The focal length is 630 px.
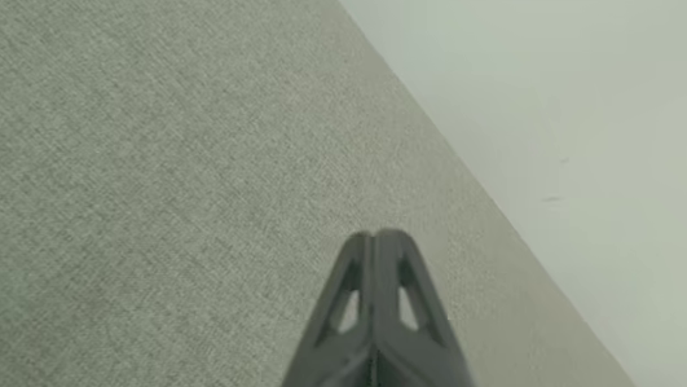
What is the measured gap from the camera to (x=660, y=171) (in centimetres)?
65.2

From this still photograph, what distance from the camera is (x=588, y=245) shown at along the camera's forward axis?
704 mm

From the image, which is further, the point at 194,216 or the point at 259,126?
the point at 259,126

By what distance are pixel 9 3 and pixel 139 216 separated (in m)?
0.09

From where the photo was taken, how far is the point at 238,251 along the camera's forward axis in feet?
0.84

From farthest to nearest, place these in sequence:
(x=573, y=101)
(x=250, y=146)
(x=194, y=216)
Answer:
(x=573, y=101)
(x=250, y=146)
(x=194, y=216)

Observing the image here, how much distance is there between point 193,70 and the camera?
0.992 feet

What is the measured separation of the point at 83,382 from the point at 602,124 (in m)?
0.59

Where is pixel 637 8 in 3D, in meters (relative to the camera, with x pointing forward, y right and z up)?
(0.590, 0.276, 0.174)

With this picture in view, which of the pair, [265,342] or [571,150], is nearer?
[265,342]

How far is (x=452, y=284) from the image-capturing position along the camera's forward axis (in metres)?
0.40

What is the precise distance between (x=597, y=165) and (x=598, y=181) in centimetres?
2.0

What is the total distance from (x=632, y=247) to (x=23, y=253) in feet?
2.17

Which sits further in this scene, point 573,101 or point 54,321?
point 573,101

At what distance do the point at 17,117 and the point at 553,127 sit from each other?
21.70 inches

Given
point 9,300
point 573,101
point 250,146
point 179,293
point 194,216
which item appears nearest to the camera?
point 9,300

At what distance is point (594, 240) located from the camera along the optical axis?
2.296 feet

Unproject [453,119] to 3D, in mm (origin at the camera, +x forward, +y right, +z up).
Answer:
(665, 116, 77)

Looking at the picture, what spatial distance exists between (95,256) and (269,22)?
0.24m

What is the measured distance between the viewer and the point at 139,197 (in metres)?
0.23

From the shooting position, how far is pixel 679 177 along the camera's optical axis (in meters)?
0.65

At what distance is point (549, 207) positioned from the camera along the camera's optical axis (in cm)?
69.2

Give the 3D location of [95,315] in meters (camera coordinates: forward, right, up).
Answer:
(0.193, -0.076, -0.037)
